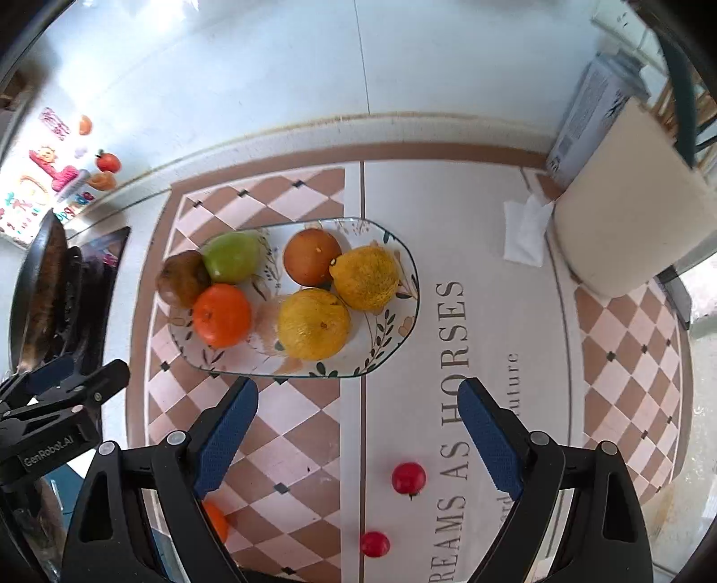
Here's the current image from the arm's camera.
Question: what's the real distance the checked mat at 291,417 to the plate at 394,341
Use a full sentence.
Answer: The estimated distance from the plate at 394,341 to the checked mat at 291,417 is 125 mm.

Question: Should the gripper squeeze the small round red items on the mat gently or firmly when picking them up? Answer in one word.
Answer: Gently

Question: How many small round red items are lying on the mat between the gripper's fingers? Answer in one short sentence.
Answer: There are two small round red items between the fingers.

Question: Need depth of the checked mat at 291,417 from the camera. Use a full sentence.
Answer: Measured from the camera, the checked mat at 291,417 is 251 mm away.

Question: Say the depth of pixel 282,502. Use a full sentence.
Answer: Along the camera's viewing axis, pixel 282,502 is 225 mm out.

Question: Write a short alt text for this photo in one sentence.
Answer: A robot gripper reaches over a table with a patterned plate of assorted fruit on a brown and white mat.

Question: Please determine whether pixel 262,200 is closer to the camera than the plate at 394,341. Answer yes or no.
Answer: no

